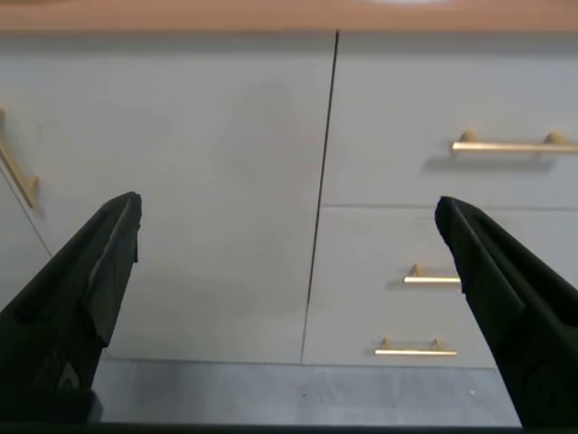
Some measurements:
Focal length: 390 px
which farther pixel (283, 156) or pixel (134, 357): pixel (134, 357)
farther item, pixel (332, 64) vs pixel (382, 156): pixel (382, 156)
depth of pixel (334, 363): 69.3 centimeters
